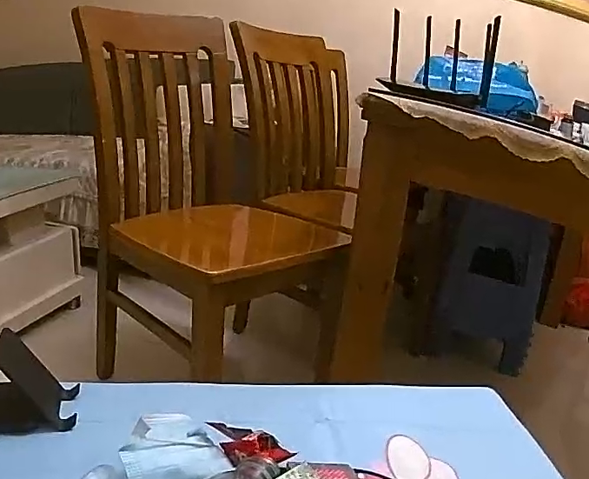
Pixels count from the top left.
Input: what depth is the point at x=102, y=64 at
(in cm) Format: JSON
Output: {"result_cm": 108.7}
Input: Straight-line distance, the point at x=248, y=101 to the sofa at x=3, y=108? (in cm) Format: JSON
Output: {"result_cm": 195.6}
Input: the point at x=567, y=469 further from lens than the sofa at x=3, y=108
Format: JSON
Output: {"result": false}
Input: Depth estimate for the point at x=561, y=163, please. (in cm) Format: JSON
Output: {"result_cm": 88.5}
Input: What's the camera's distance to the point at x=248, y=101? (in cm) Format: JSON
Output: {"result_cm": 144.1}
